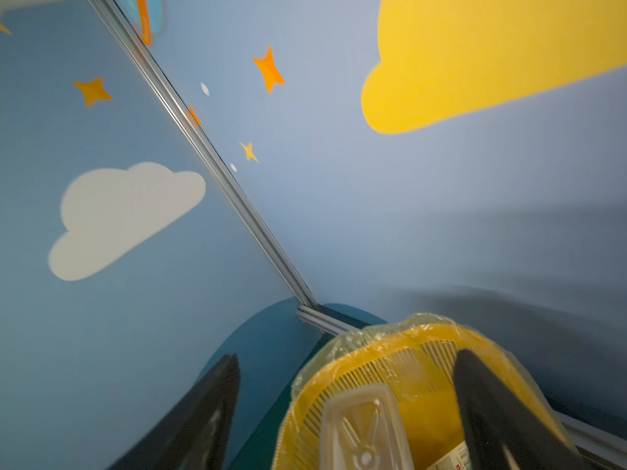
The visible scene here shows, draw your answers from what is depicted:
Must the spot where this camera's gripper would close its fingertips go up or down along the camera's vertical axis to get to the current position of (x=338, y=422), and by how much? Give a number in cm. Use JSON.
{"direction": "down", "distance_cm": 14.8}

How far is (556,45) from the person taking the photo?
0.500 ft

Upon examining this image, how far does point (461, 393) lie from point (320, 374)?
0.875 feet

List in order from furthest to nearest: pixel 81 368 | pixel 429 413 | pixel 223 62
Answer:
pixel 81 368 → pixel 223 62 → pixel 429 413

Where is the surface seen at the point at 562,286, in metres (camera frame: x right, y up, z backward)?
(0.266, -0.052, -0.261)

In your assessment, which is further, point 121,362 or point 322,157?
point 121,362

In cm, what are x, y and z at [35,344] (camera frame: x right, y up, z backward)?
(-47.0, -17.3, -51.2)

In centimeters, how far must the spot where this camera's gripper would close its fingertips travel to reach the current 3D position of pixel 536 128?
22.9

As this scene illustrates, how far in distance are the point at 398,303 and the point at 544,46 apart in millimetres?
426

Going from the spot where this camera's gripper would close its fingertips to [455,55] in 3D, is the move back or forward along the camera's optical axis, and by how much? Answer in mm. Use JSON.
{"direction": "forward", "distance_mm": 96}

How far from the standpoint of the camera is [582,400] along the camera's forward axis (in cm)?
33.6

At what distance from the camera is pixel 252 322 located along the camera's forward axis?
0.732 meters

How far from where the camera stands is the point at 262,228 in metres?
0.701

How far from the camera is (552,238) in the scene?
23.6 cm

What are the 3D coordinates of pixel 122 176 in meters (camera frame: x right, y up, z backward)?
(-0.377, 0.112, -0.553)

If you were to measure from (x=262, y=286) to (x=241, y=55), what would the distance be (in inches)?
20.74

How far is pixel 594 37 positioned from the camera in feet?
0.457

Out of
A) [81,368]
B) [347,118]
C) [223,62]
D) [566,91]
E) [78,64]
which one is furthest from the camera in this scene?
[81,368]

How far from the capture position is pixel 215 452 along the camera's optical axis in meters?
0.089

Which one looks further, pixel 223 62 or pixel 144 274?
pixel 144 274

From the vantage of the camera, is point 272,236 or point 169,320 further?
point 272,236

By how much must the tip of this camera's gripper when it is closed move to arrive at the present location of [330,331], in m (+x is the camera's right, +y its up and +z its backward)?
(0.042, -0.201, -0.640)

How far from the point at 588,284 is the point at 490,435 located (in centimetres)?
27.8

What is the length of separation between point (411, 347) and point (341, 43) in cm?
31.8

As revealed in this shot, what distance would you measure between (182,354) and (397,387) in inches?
20.11

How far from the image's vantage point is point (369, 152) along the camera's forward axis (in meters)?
0.317

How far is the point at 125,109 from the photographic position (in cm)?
54.6
